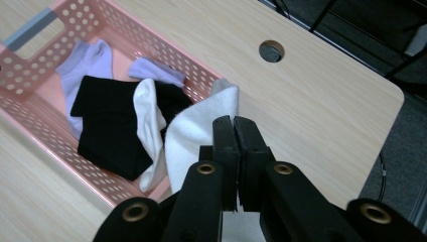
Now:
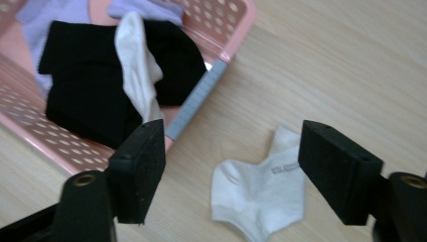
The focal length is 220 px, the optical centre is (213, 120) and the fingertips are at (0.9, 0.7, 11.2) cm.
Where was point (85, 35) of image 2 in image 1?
[109, 89]
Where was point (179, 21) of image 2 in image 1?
[181, 85]
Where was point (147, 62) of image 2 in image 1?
[157, 117]
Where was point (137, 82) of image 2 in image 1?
[149, 132]
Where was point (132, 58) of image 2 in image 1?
[146, 114]
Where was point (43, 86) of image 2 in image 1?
[74, 126]
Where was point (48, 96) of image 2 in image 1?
[80, 136]
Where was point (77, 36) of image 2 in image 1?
[102, 89]
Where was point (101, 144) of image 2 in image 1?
[116, 174]
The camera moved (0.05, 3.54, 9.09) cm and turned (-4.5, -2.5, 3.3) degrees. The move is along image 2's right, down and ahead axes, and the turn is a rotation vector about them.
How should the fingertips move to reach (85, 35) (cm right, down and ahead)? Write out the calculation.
Same point in image 1: (109, 89)
Lens distortion: small
Corrected for the turn = (109, 89) rotated by (4.5, 2.5, -3.3) degrees = (117, 78)
Disparity in y = 78 − 35 = 43 px
Pixels from centre = 78 − 120 = -42 px
Depth = (focal length × move down − pixels from centre × move ahead) ÷ disparity = (220 × 3.54 − (-42) × 9.09) ÷ 43 = (778.8 − (-381.78)) ÷ 43 = 1160.58 ÷ 43 = 27.0 cm
Right of the camera ≈ -15.9 cm
Down from the camera ≈ -10.5 cm
From the fingertips = (right, down, depth) − fingertips = (-15.9, -10.5, 27.0) − (0.9, 0.7, 11.2) = (-16.8, -11.2, 15.8) cm
Would closing now pinch that exact spot? no
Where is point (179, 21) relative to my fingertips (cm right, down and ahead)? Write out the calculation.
Same point in image 1: (181, 85)
Lens distortion: small
Corrected for the turn = (181, 85) rotated by (4.5, 2.5, -3.3) degrees = (188, 69)
Disparity in y = 69 − 21 = 48 px
Pixels from centre = 69 − 120 = -51 px
Depth = (focal length × move down − pixels from centre × move ahead) ÷ disparity = (220 × 3.54 − (-51) × 9.09) ÷ 48 = (778.8 − (-463.59)) ÷ 48 = 1242.39 ÷ 48 = 25.9 cm
Right of the camera = (x − centre x) × depth ÷ focal length = (179 − 213) × 25.9 ÷ 220 = -4.0 cm
Down from the camera = (y − centre y) × depth ÷ focal length = (21 − 120) × 25.9 ÷ 220 = -11.7 cm
From the fingertips = (right, down, depth) − fingertips = (-4.0, -11.7, 25.9) − (0.9, 0.7, 11.2) = (-4.9, -12.4, 14.7) cm
Would closing now pinch that exact spot? no
